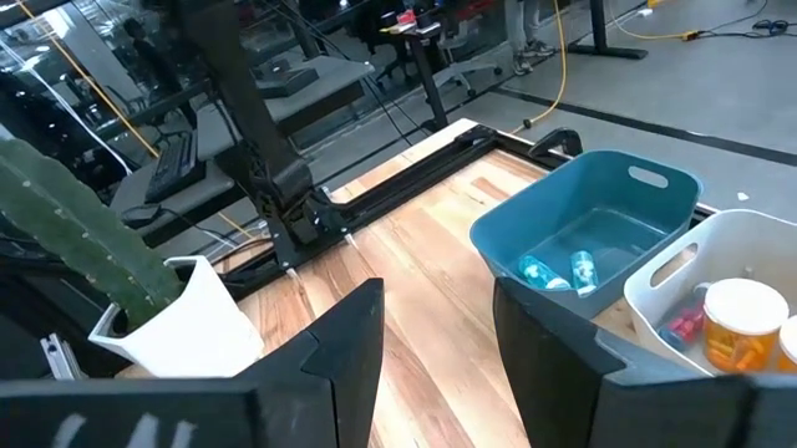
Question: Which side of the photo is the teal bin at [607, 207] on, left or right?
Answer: right

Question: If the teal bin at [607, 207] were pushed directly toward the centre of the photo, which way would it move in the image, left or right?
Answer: left

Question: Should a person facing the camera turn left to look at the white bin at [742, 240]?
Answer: yes

